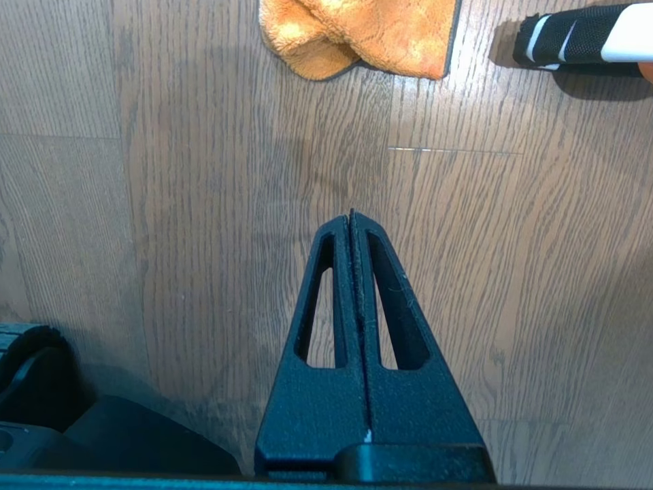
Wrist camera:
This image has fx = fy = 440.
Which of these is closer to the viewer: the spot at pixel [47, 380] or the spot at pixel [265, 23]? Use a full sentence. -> The nearer to the camera, of the spot at pixel [47, 380] and the spot at pixel [265, 23], is the spot at pixel [265, 23].
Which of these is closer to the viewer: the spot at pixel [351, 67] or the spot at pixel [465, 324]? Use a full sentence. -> The nearer to the camera, of the spot at pixel [351, 67] and the spot at pixel [465, 324], is the spot at pixel [351, 67].
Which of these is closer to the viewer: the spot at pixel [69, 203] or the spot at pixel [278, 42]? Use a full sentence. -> The nearer to the camera, of the spot at pixel [69, 203] and the spot at pixel [278, 42], is the spot at pixel [278, 42].
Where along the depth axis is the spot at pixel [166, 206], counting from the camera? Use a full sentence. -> The distance from the camera to the spot at pixel [166, 206] is 17in.
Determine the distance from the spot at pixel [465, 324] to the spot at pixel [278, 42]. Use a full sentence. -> The distance of the spot at pixel [465, 324] from the spot at pixel [278, 42] is about 13in.
